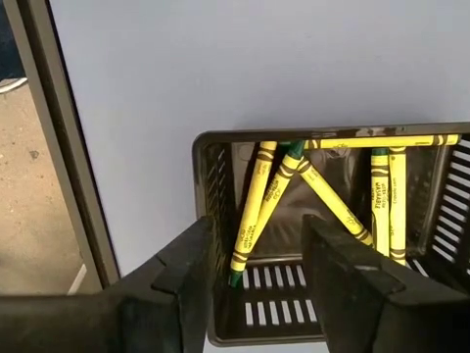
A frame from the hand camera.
Input: Is the yellow crayon near (309, 175) leftwards compared to the claw? True or false?
Output: false
Input: How much more forward travel do the fingers need to be level with the yellow crayon near (309, 175)? Use cm.
Output: around 6.9 cm
